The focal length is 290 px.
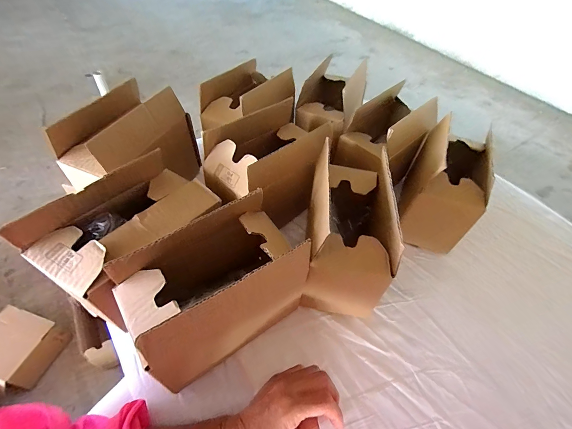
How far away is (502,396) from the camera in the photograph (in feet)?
1.185

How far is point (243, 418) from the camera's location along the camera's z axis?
0.305 metres

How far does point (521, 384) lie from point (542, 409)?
29mm

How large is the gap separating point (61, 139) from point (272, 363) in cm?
40.8

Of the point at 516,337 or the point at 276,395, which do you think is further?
the point at 516,337

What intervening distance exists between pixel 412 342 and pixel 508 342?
131mm

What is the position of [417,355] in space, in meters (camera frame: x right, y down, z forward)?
(0.174, 0.186, 0.386)

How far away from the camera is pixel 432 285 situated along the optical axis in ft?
1.508

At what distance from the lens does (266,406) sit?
0.974 ft

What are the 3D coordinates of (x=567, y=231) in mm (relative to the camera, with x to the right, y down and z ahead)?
(540, 33, 559)

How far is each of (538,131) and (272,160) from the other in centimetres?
264.0

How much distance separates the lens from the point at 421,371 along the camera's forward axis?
0.373m

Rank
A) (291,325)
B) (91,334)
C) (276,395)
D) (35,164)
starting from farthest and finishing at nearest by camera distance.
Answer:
(35,164)
(91,334)
(291,325)
(276,395)

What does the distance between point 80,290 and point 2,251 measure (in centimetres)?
107.2

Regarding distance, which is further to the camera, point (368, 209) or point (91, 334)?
point (91, 334)

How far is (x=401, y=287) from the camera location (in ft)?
1.485

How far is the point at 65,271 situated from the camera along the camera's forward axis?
0.292 metres

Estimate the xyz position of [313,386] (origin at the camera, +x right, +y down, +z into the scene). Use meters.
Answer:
(0.029, 0.180, 0.307)

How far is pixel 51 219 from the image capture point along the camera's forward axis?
0.999 feet

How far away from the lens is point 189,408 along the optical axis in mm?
333

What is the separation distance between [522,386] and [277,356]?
31.2 cm

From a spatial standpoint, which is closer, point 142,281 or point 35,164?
point 142,281

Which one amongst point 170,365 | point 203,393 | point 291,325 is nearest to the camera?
point 170,365
